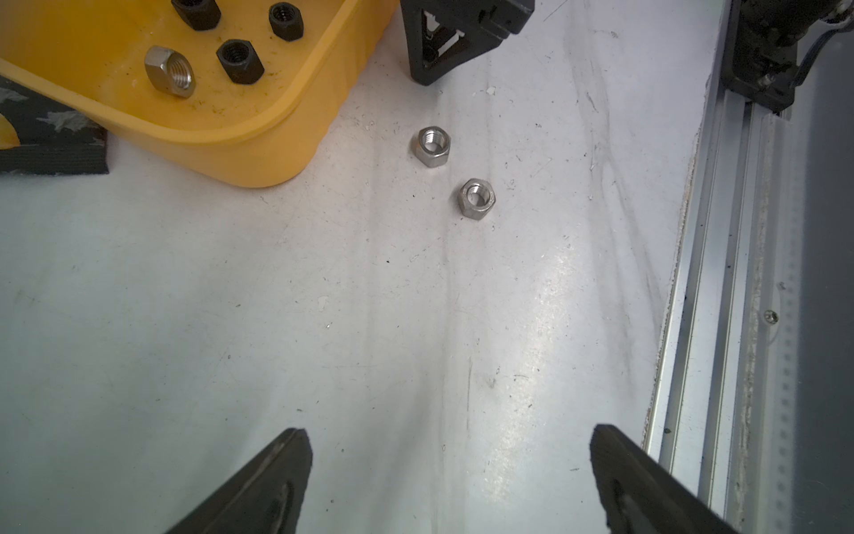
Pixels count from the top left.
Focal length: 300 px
- How far is the silver nut @ (167, 65) from where the picture was taken?
- 180 millimeters
- So how far away from us is the shallow yellow-orange plastic storage box @ (244, 134) in this picture?
- 136 millimeters
- Before I do anything, I need to know how wide the black nut @ (238, 58) is.
- 23 millimeters
- How far does the black nut @ (238, 58) lie from the point of view of this shot?
- 205 millimeters
